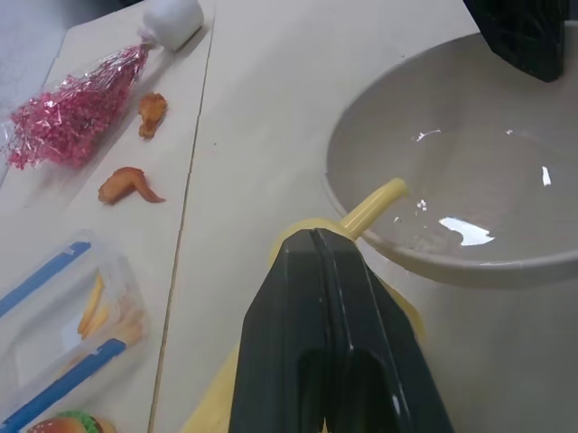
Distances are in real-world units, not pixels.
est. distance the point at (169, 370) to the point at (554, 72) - 28.9 centimeters
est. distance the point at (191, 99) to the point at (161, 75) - 10.4 centimeters
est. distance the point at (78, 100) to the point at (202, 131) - 17.7 centimeters
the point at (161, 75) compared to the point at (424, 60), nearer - the point at (424, 60)
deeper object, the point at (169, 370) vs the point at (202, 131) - the point at (202, 131)
